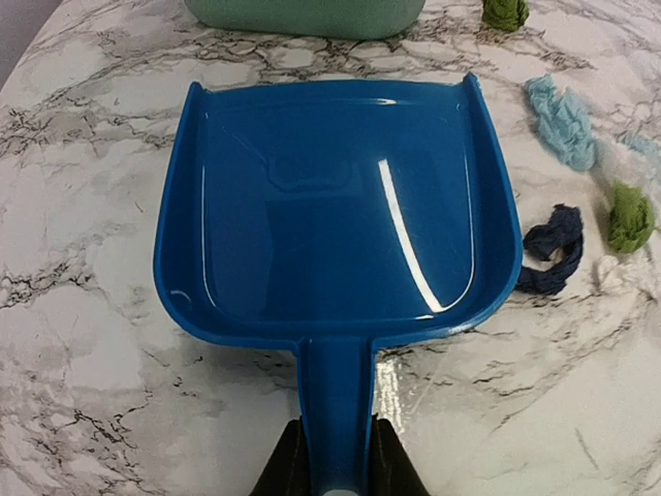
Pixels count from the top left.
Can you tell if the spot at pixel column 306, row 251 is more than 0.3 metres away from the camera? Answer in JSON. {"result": false}
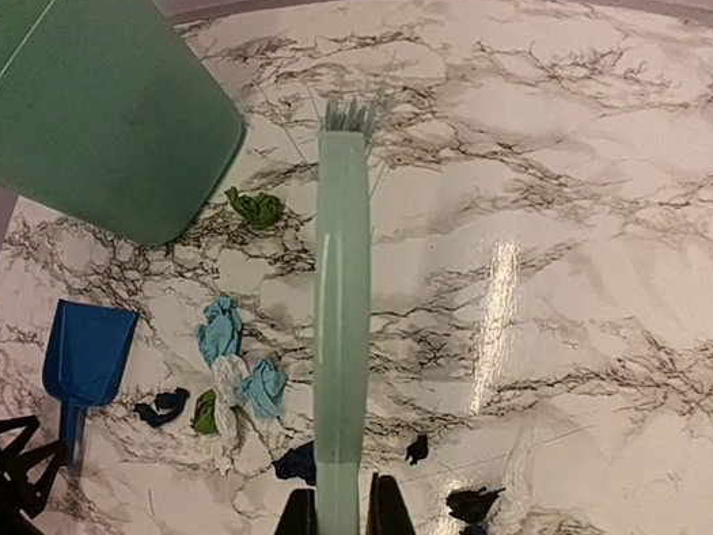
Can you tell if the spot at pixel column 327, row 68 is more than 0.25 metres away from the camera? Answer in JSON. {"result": true}
